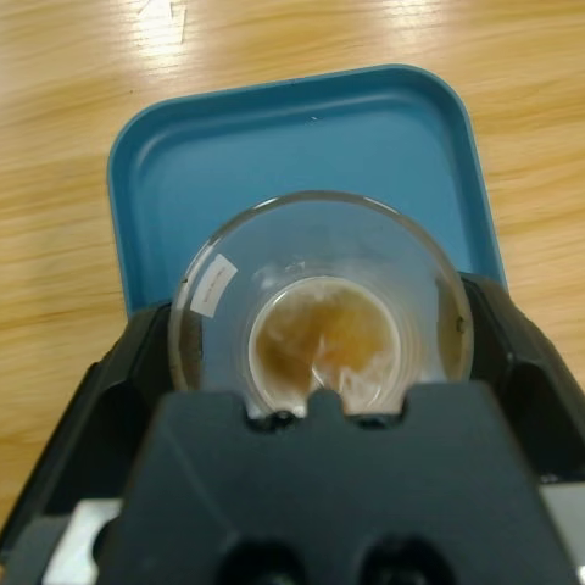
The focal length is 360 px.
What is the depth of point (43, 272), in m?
0.181
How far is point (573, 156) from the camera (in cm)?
18.5
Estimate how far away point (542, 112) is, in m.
0.187
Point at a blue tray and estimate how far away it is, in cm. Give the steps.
Position in the image: (379, 133)
Endpoints: (111, 200), (480, 171)
Size in the image = √((480 - 111)² + (200 - 171)²) = 370 px
Physical size ≈ 17.8 cm
Depth = focal length · physical size / size in the image = 360 · 17.8 / 370 = 17.3 cm
